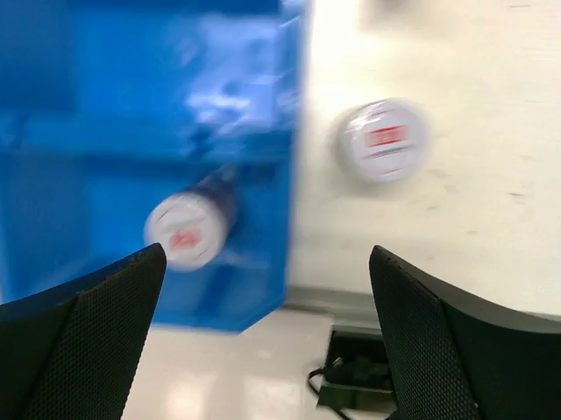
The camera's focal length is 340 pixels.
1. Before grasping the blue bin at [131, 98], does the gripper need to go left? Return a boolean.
true
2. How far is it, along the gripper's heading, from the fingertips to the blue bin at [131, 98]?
About 22.0 cm.
